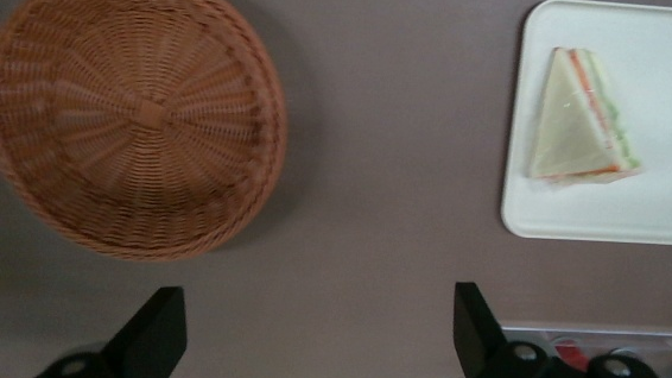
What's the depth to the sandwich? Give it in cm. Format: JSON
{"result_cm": 47.0}
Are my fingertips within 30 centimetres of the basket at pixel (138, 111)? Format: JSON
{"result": false}
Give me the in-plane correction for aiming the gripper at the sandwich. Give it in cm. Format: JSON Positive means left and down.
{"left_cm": -21.7, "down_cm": -1.2}
